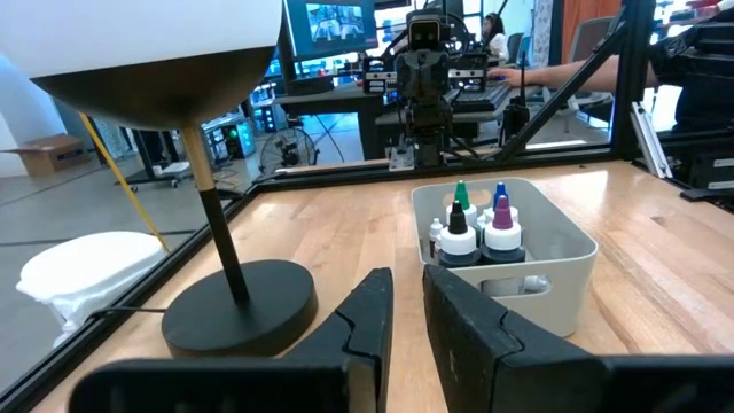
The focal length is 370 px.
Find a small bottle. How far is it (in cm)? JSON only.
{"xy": [460, 254], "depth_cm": 28.8}
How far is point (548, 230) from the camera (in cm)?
37.9
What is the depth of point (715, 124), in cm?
73.5
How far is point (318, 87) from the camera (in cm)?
124.9
